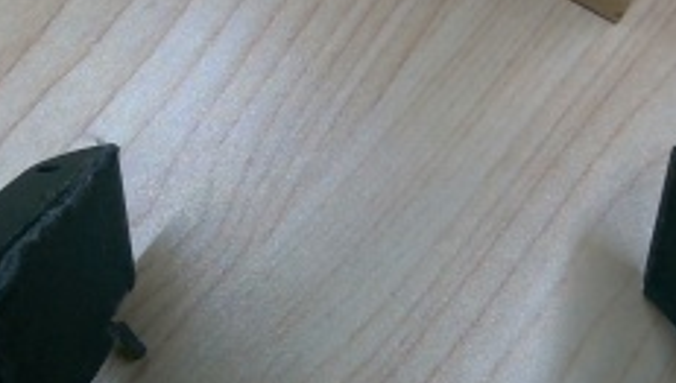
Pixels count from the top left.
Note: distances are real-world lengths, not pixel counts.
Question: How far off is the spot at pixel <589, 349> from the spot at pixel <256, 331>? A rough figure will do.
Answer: 50 mm

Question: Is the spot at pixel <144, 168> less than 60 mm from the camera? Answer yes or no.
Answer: no

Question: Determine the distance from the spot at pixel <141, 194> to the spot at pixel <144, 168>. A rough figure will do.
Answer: 5 mm

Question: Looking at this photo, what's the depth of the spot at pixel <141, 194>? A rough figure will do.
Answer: 106 mm

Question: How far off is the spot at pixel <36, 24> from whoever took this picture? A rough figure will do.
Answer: 121 mm

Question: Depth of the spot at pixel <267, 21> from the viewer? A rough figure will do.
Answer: 121 mm

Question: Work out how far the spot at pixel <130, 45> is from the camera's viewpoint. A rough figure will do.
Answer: 119 mm

